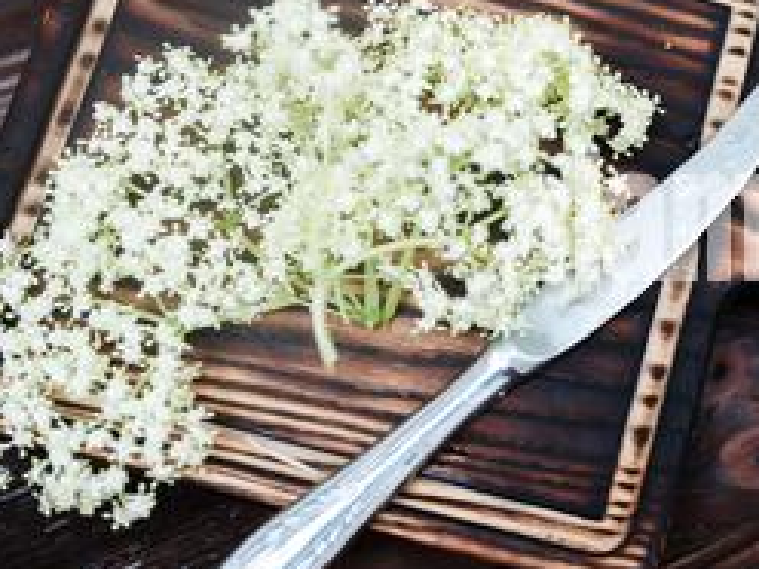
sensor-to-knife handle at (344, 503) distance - 58.1 centimeters
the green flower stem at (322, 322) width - 0.4 centimeters
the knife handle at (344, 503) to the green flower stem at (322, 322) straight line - 4.9 centimeters
